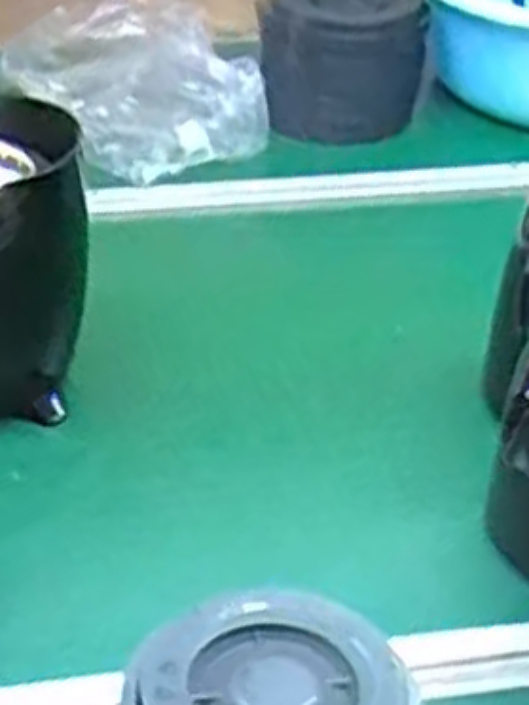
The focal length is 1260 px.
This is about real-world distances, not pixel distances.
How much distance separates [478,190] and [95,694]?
2.036ft

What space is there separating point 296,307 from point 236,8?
92.6 cm

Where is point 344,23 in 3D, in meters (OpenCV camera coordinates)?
(0.075, -0.309, 1.193)

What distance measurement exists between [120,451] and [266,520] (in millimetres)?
121

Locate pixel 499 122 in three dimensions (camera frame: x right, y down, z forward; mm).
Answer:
(241, -236, 1293)

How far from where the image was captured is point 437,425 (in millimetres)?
871

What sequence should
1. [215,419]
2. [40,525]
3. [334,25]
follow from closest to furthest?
[40,525] → [215,419] → [334,25]

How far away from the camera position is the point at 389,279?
103.8 centimetres

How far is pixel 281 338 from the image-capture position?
969 mm

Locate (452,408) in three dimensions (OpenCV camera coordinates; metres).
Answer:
(0.132, 0.040, 0.885)

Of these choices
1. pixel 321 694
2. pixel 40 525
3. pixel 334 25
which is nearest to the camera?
pixel 321 694

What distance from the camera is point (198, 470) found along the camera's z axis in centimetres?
83.6

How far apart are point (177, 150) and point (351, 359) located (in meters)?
0.317

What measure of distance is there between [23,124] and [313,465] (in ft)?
0.997

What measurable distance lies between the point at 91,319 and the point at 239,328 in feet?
0.380

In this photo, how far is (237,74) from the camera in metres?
1.163

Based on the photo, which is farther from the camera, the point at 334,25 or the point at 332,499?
the point at 334,25

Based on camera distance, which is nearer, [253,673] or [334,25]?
[253,673]

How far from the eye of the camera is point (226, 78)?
1163 mm

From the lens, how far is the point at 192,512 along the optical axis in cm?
80.2

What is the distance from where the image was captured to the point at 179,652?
1.734ft

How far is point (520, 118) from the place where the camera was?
128.2cm

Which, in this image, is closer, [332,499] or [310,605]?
[310,605]
